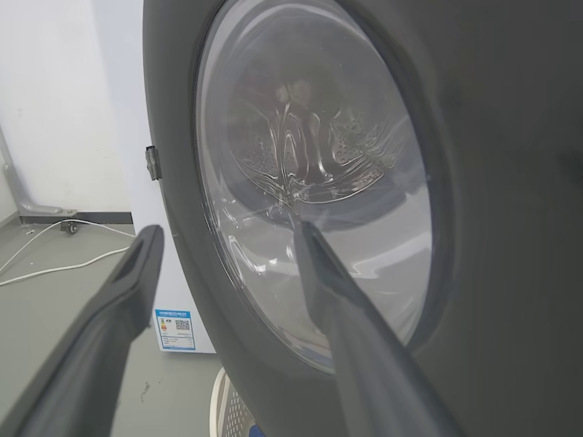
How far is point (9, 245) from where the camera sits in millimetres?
1016

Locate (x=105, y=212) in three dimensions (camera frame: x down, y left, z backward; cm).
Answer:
(-2.4, 68.9, -113.8)

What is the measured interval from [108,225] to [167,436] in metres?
0.847

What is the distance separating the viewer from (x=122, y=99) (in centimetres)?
41.2

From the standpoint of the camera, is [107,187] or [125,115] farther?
[107,187]

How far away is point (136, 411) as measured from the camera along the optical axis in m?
0.580

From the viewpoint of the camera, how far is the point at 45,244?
40.65 inches

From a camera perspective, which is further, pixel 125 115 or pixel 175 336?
pixel 175 336

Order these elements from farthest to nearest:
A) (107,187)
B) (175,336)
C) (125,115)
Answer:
(107,187) → (175,336) → (125,115)

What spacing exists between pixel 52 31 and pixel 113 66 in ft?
2.372

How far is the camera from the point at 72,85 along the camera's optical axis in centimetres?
91.0

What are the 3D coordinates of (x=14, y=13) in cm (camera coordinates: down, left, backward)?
(-59.2, 79.0, -80.0)

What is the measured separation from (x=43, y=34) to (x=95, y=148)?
36.0 centimetres

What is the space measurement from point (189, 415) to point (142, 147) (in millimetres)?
483

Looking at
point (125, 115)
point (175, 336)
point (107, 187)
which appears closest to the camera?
point (125, 115)

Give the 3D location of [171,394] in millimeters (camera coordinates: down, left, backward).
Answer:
(341, 230, -611)

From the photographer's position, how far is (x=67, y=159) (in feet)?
3.374

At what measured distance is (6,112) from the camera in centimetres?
93.7

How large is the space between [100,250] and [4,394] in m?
0.512

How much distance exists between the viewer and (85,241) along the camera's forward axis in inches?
41.89

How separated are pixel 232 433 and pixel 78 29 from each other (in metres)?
1.064

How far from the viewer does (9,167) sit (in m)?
1.001
